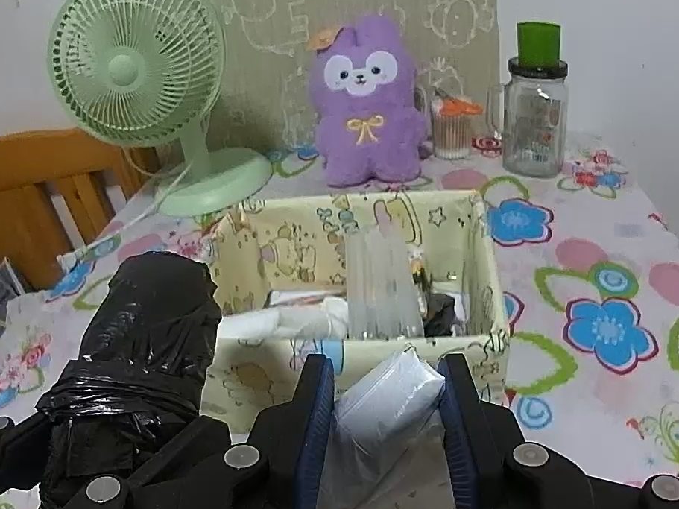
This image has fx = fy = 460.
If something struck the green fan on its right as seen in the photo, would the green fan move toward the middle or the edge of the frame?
the edge
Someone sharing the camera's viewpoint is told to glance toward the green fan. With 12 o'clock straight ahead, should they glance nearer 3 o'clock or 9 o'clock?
9 o'clock
